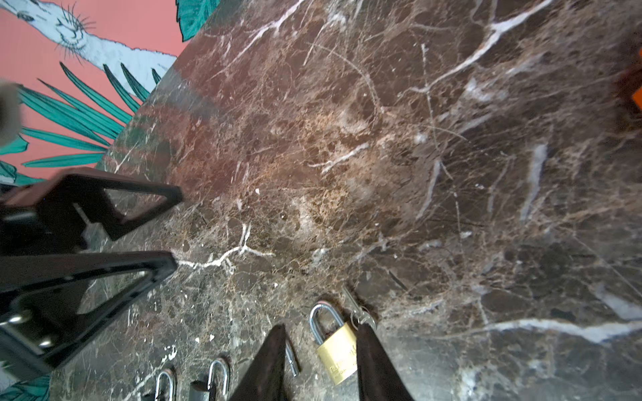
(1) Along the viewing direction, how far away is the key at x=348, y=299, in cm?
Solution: 18 cm
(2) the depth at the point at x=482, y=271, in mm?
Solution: 136 mm
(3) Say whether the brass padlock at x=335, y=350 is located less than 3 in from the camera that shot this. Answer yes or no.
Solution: No
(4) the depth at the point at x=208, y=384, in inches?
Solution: 9 in
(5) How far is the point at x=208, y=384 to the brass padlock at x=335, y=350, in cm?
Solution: 17 cm
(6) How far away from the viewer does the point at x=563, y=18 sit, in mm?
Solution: 133 mm
